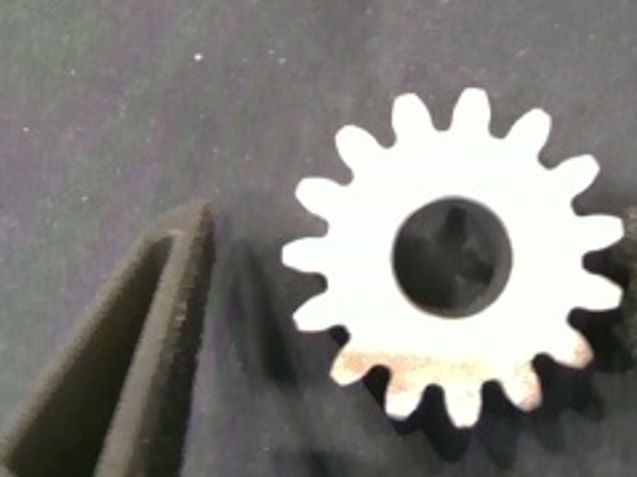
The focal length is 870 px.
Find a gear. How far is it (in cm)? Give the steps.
Position in the image: (457, 166)
Endpoints: (446, 405), (458, 99)
Span in the image = √((458 − 446)² + (405 − 99)²) = 306 px
True span ≈ 3.8 cm
Depth = focal length × true span / span in the image = 870 × 3.8 / 306 = 10.8 cm
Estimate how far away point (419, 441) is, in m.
0.136
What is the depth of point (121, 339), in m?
0.098
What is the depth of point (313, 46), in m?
0.135
